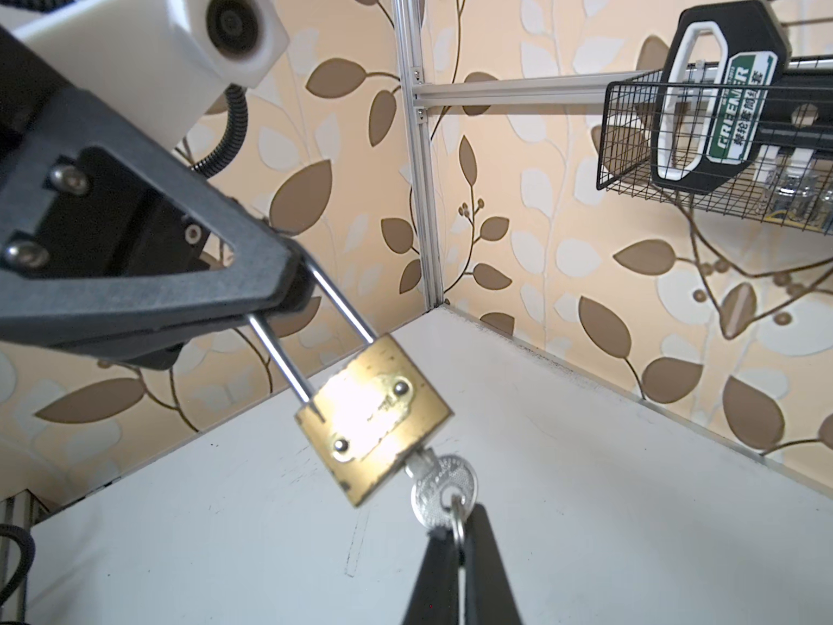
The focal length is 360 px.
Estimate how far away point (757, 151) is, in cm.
28.7
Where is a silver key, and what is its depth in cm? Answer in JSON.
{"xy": [445, 476], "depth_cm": 8.8}
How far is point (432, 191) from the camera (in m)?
0.80
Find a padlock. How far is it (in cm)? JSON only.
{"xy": [376, 411], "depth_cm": 8.6}
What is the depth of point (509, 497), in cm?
45.9
